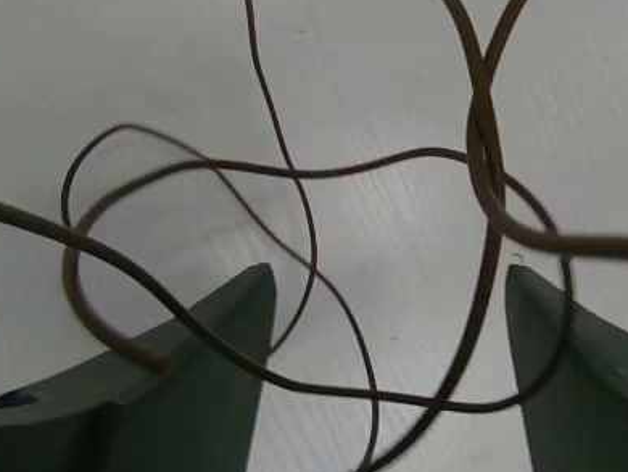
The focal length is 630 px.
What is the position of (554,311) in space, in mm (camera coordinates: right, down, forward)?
(41, 13, 105)

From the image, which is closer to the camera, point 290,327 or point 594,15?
point 290,327

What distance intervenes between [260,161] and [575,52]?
14.3cm

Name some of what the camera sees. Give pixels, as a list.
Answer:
- cable (485,134)

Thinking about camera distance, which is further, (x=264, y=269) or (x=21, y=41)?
(x=21, y=41)

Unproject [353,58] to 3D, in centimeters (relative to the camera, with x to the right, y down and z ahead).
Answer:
(1.3, -6.6, 23.1)

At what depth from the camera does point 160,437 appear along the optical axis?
0.266ft

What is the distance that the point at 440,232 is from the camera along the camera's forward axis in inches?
9.29

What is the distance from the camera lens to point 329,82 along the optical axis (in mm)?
229

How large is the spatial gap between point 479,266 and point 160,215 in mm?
119

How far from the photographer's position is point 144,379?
0.278 feet

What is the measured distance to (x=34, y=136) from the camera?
0.21m

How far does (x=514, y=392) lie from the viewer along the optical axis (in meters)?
0.24

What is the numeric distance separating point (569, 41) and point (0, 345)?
0.24 m

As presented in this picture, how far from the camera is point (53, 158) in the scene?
0.21m

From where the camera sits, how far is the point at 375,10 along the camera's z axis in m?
0.23

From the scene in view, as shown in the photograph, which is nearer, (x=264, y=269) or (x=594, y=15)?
(x=264, y=269)

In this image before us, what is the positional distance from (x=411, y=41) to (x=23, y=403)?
19.9 cm
